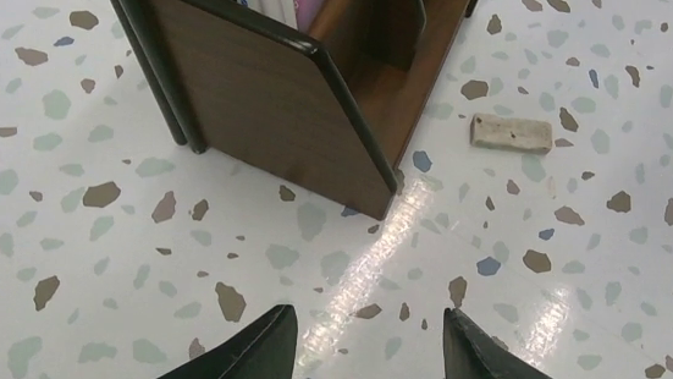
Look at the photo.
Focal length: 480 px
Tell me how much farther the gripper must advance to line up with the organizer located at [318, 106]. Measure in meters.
0.097m
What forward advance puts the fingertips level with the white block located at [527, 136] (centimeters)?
18.3cm
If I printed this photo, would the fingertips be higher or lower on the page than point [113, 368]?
higher
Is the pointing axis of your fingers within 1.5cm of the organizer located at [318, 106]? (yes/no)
no
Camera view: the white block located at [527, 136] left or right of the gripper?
right
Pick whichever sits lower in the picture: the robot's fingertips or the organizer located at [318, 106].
the robot's fingertips
